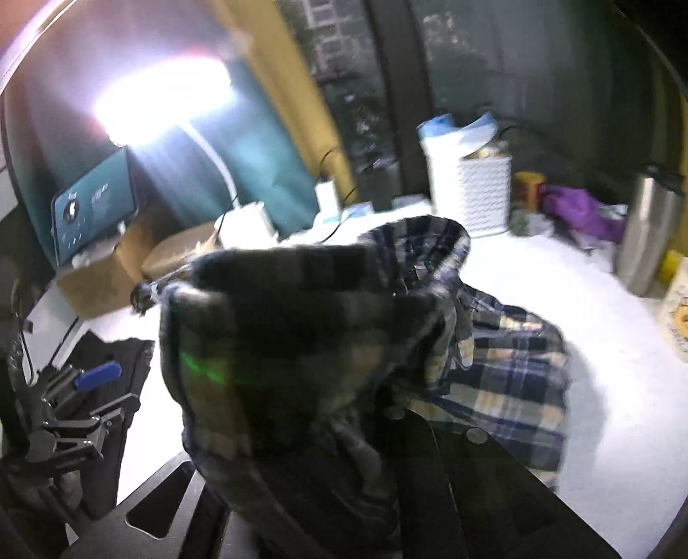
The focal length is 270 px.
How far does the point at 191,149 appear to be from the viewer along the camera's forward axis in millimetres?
337

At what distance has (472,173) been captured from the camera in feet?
0.917

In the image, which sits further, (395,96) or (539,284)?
(395,96)

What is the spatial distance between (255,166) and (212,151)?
0.072 metres

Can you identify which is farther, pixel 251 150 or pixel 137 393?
pixel 251 150

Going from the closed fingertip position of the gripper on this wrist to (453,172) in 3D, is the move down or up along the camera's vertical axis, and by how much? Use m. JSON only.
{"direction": "up", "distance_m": 0.190}

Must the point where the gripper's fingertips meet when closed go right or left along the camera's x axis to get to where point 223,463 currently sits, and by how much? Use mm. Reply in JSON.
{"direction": "left", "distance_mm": 33}

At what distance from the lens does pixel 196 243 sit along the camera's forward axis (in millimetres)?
401

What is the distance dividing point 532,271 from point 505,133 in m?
0.259

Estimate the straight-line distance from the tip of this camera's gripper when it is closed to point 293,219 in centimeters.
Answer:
36.1

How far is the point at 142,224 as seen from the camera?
15.75 inches

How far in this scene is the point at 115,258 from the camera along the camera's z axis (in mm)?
336

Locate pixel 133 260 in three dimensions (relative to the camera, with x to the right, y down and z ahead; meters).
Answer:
(-0.382, -0.064, 0.377)

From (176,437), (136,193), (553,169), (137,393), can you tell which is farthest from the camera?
(136,193)

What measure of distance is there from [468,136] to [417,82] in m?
0.154

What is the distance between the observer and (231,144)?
31.3 cm

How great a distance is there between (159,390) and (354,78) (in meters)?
0.515

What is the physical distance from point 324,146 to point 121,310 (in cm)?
49.8

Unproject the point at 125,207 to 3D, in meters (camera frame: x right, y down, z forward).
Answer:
(-0.401, -0.162, 0.353)

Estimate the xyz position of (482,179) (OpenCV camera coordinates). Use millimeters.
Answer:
(182, -149, 284)

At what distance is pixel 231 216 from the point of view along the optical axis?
41.4cm

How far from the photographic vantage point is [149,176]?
14.38 inches

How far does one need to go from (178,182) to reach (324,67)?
0.317 m

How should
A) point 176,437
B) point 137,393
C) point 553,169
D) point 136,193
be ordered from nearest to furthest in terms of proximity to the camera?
point 176,437, point 137,393, point 553,169, point 136,193

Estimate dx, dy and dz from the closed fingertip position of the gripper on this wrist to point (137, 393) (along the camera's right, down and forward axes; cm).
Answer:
(-25.7, 8.7, 11.5)

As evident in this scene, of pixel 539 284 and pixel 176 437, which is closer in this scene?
pixel 176 437

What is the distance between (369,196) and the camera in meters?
0.387
